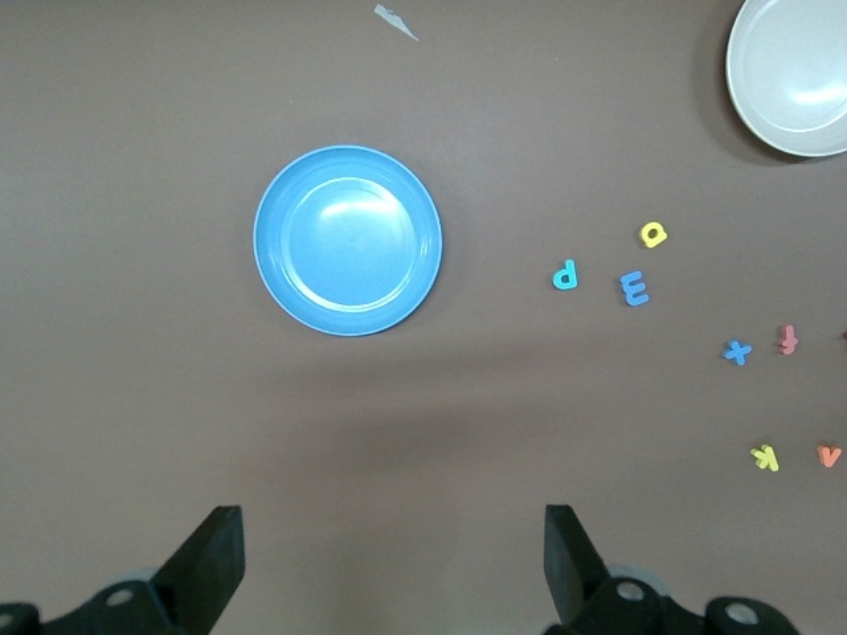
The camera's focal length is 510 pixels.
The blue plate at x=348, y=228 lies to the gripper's left.
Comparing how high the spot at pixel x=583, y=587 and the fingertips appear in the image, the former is lower.
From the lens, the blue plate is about 55.4 cm away.
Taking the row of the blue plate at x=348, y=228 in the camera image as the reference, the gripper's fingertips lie below it.
